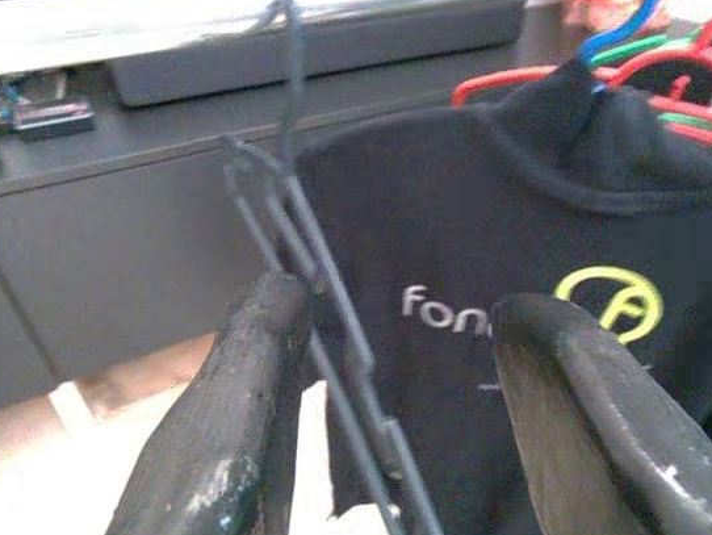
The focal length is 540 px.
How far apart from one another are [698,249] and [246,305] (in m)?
0.308

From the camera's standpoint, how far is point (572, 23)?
1.209 metres

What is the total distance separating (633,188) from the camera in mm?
298

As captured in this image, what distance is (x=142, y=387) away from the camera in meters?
1.102

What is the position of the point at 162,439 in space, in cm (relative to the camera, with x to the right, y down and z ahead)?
(-2.2, 1.9, 6.1)

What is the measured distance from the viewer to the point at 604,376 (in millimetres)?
67

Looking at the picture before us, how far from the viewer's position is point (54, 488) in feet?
3.077

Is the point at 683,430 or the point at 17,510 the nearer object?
the point at 683,430

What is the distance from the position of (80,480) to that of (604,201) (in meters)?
0.991

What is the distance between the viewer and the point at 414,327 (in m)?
0.424

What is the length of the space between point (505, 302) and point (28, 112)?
85.3cm

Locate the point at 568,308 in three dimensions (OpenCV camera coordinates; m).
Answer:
(0.034, 0.006, 0.085)

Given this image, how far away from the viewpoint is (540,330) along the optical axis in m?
0.079

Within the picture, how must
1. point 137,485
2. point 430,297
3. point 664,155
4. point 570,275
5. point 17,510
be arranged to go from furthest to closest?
point 17,510 → point 430,297 → point 570,275 → point 664,155 → point 137,485

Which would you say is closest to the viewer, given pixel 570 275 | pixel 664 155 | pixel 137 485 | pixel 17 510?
pixel 137 485

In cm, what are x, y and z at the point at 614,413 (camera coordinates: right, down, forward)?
(3.0, 1.7, 6.2)

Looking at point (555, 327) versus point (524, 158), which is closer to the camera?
point (555, 327)

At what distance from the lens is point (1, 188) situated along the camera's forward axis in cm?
65.9

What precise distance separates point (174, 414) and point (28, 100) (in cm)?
92.9

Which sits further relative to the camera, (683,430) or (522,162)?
(522,162)

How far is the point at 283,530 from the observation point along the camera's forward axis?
2.83 inches

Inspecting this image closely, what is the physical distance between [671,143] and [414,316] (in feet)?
0.684

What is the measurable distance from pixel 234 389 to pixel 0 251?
768 millimetres
